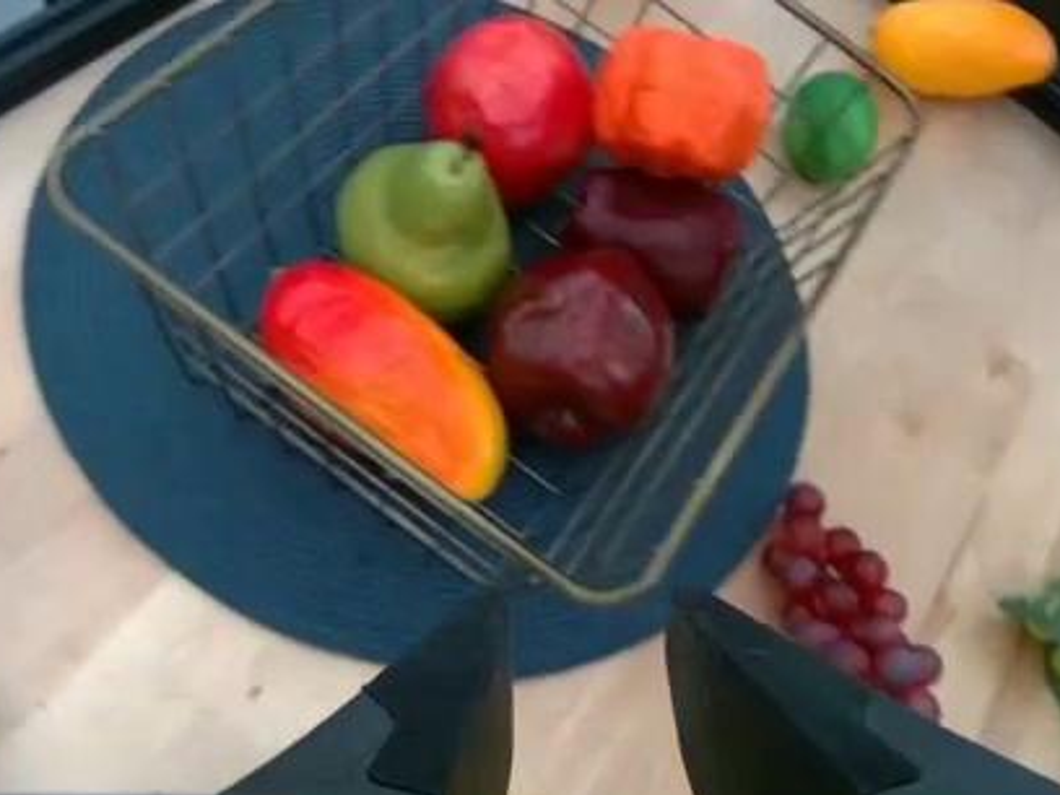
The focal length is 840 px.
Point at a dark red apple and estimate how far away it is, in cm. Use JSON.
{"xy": [583, 346], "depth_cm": 33.4}
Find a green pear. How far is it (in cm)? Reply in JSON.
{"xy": [419, 209], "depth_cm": 32.7}
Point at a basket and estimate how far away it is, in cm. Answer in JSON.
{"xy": [224, 151], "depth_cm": 39.9}
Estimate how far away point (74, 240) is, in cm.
36.7
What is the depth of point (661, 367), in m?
0.354
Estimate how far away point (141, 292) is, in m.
0.366
